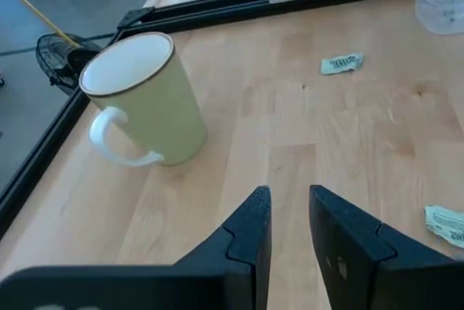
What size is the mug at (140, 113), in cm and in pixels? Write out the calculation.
Actual span ≈ 12.9 cm
Opposite edges: (115, 43), (159, 163)
Span in the image = √((159 - 115)² + (163 - 43)²) = 128 px
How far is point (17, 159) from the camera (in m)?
1.85
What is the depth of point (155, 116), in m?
0.29
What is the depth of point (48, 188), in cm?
37.5
